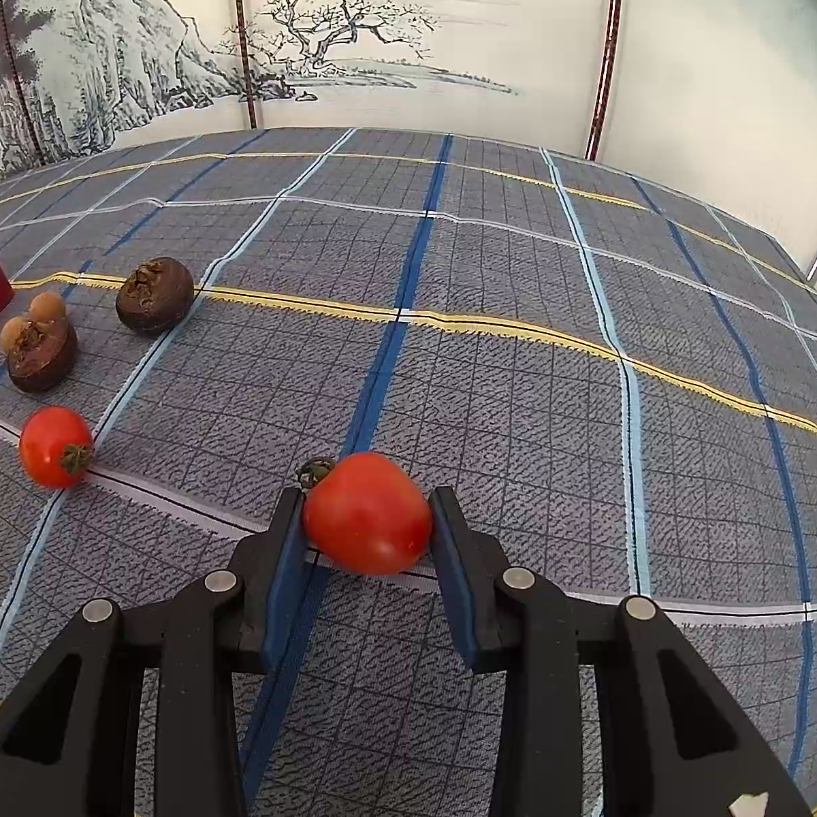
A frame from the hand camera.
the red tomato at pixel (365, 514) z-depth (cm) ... 10
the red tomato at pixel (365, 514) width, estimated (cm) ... 3
